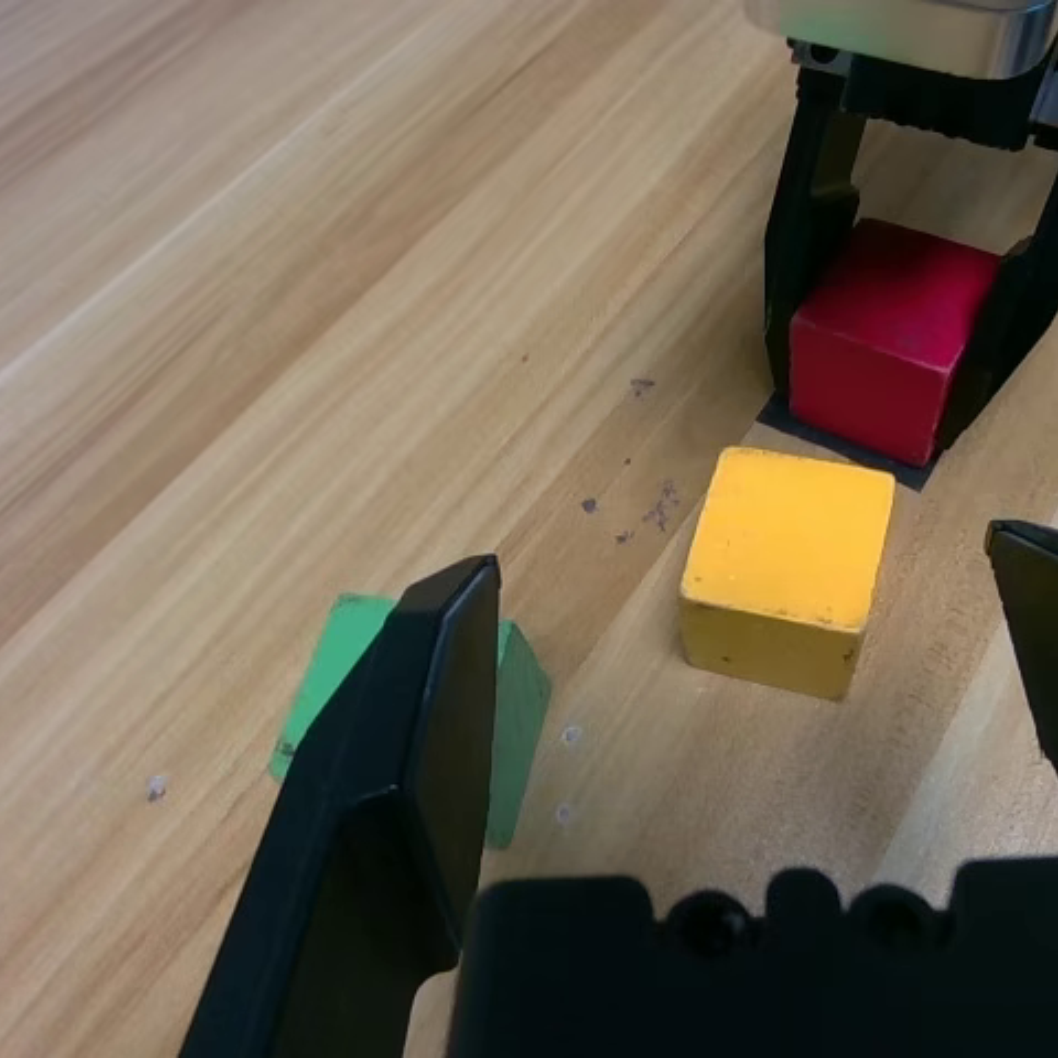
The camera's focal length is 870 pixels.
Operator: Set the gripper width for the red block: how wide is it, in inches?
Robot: 1.6 inches
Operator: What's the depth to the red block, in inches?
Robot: 8.2 inches
